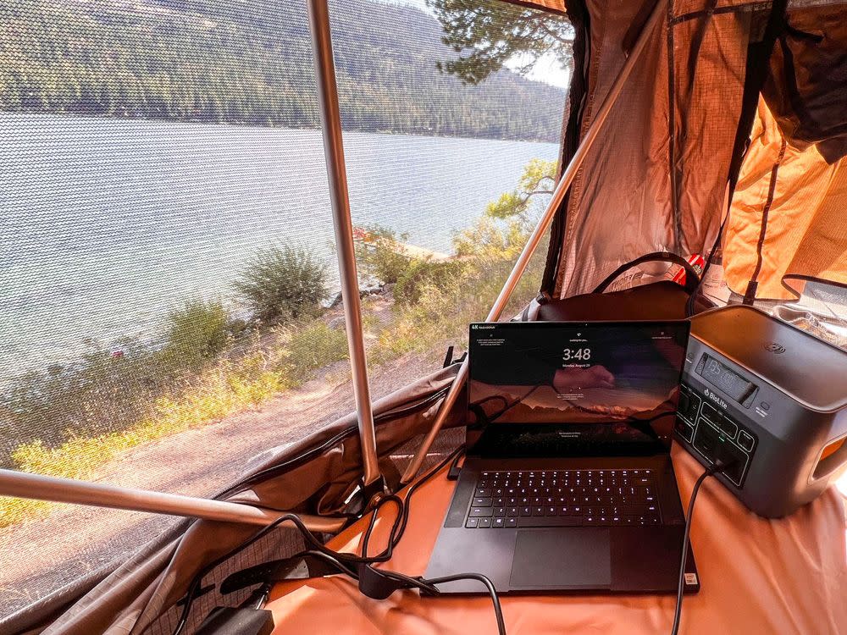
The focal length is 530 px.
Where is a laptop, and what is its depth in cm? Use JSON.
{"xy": [567, 461], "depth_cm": 85.2}
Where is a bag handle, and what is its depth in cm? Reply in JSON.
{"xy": [653, 258], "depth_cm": 121.7}
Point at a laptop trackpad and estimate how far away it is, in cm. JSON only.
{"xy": [561, 559], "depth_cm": 71.4}
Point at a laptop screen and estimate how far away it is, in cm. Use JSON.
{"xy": [573, 387], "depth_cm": 81.6}
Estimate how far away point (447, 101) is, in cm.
90.2
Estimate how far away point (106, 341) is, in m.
0.614
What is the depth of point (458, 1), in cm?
85.6
